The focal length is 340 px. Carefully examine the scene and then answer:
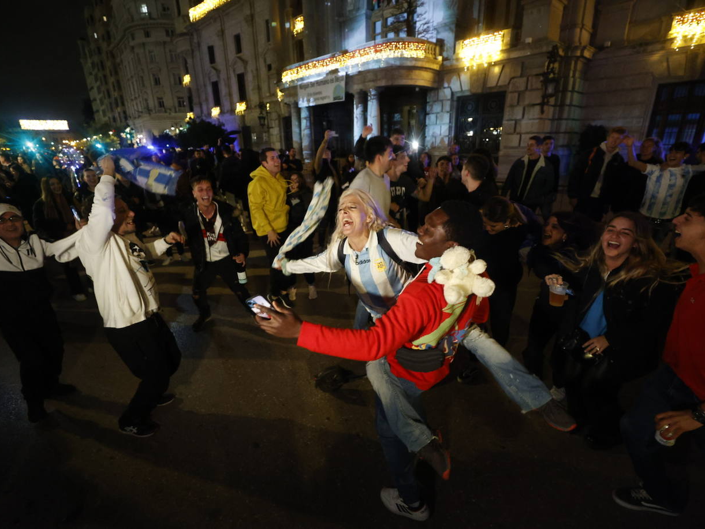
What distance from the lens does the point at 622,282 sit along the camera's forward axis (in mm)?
2363

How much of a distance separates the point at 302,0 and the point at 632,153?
26043mm

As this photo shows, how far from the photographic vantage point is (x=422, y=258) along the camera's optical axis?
7.10 ft

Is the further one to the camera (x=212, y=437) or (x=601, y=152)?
(x=601, y=152)

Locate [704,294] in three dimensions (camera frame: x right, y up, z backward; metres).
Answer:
(1.91, -0.16, -1.86)

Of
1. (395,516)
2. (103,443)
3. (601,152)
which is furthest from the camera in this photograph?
(601,152)

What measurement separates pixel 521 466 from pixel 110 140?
9431 cm

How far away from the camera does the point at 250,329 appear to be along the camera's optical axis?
15.9ft

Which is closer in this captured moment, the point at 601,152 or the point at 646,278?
the point at 646,278

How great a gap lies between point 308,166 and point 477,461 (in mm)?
11027

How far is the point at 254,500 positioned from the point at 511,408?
2378mm

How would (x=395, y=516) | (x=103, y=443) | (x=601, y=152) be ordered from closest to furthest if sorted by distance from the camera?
1. (x=395, y=516)
2. (x=103, y=443)
3. (x=601, y=152)

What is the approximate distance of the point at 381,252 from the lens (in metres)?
2.70

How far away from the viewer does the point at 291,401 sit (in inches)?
137

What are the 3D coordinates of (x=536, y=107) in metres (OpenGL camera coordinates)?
(6.82, 5.84, -12.73)

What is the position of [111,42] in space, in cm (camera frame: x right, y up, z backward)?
(-4596, 4234, -6555)

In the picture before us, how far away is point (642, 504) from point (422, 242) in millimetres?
2297

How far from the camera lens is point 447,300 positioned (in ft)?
5.52

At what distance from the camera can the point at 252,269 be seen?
712cm

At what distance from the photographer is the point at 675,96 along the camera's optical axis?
11053 mm

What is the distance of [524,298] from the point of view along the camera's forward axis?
18.1 feet

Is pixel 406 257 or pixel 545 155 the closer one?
pixel 406 257

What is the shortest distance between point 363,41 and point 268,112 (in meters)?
11.6
